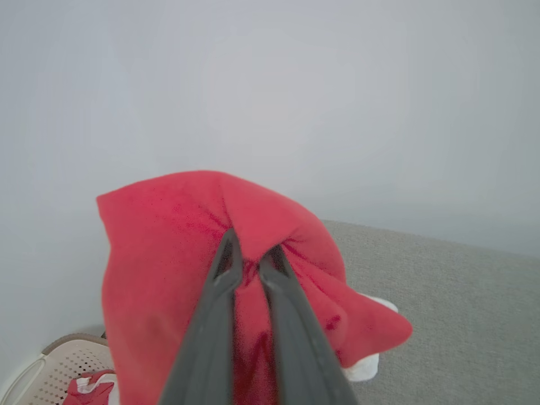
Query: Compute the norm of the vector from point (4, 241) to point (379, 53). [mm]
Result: 595 millimetres
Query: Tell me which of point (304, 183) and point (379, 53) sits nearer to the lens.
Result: Point (379, 53)
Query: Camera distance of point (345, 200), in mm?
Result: 530 millimetres
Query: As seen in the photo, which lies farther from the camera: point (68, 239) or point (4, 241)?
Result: Point (68, 239)
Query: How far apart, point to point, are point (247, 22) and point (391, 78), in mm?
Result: 225 millimetres
